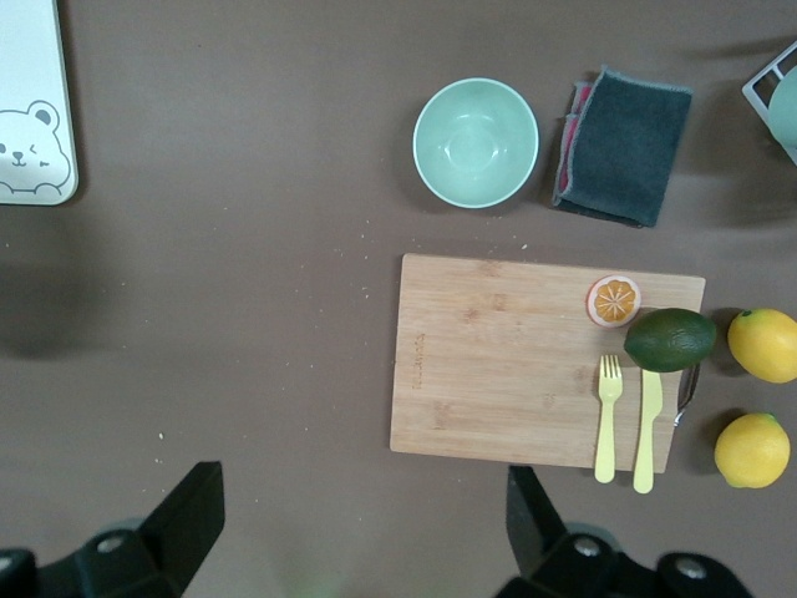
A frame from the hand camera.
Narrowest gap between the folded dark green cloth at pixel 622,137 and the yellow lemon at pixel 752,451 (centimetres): 23.9 centimeters
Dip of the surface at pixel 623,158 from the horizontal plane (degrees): 8°
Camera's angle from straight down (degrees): 13°
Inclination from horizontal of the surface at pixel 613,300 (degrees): 3°
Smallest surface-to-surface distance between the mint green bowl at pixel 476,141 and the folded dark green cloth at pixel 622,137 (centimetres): 3.1 centimeters
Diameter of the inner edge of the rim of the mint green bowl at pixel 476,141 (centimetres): 10.9 centimeters
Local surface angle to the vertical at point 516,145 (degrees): 36°
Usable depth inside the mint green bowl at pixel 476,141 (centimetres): 3.8 centimeters
